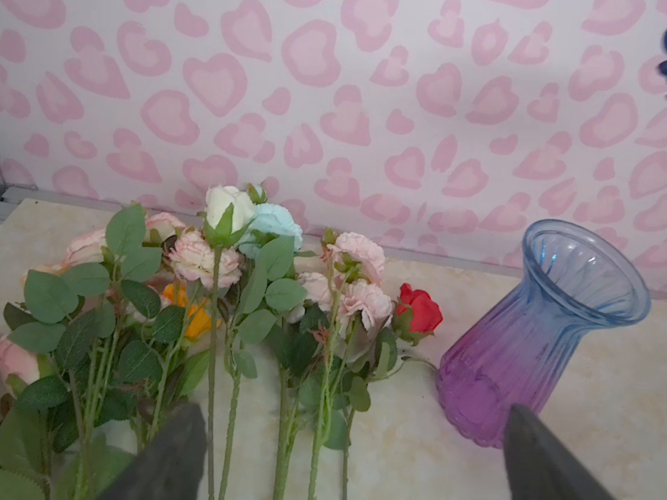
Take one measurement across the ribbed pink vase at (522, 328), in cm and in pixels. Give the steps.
True size ≈ 22.5 cm
Edge pixels: (440, 404), (613, 247)
Size in pixels = sqrt((613 - 440)^2 + (404 - 247)^2) = 234 px
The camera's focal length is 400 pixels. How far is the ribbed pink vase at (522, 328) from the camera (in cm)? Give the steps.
Distance from the camera = focal length * true size / size in pixels = 400 * 22.5 / 234 = 38.5 cm
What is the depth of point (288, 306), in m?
0.422
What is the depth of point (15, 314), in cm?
35.9
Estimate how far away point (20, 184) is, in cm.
56.3
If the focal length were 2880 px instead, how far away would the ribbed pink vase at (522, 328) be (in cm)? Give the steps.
Distance from the camera = focal length * true size / size in pixels = 2880 * 22.5 / 234 = 276.9 cm
